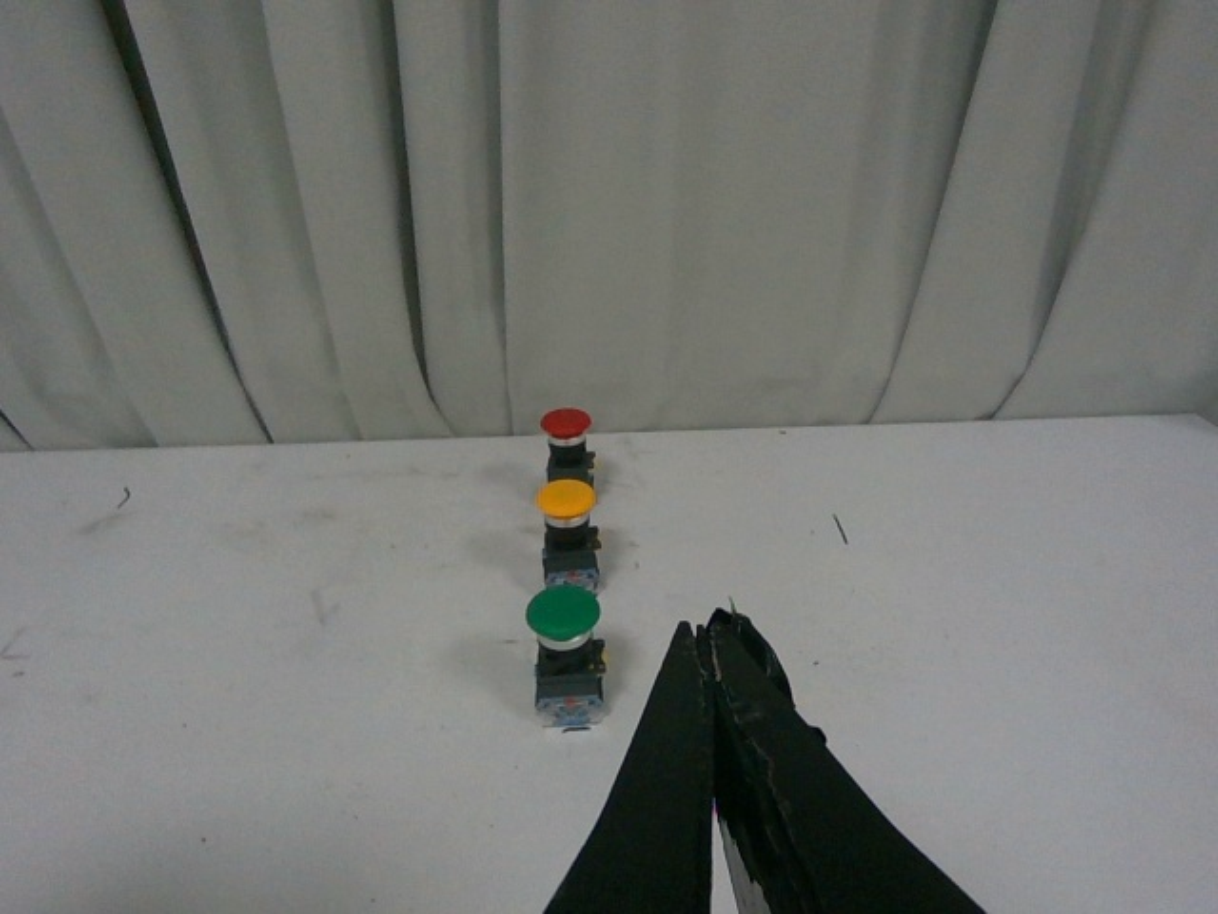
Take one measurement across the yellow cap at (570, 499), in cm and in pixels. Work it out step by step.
True size ≈ 3.6 cm
Edges: (537, 499), (594, 499)
Apparent size = 594 − 537 = 57 px
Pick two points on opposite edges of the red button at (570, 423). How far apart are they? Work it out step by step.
True size ≈ 3.7 cm
Edges: (541, 423), (590, 423)
Apparent size = 590 − 541 = 49 px
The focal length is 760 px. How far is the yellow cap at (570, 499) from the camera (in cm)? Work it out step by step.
Distance = focal length × true size ÷ apparent size = 760 × 3.6 ÷ 57 = 48.0 cm
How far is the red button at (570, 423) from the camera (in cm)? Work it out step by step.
Distance = focal length × true size ÷ apparent size = 760 × 3.7 ÷ 49 = 57.4 cm
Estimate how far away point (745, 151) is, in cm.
55.1
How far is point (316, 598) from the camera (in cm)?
51.8
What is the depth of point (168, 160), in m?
0.559
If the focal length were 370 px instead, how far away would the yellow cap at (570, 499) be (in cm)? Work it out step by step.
Distance = focal length × true size ÷ apparent size = 370 × 3.6 ÷ 57 = 23.4 cm
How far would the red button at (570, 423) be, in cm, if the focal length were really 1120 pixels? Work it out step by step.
Distance = focal length × true size ÷ apparent size = 1120 × 3.7 ÷ 49 = 84.6 cm
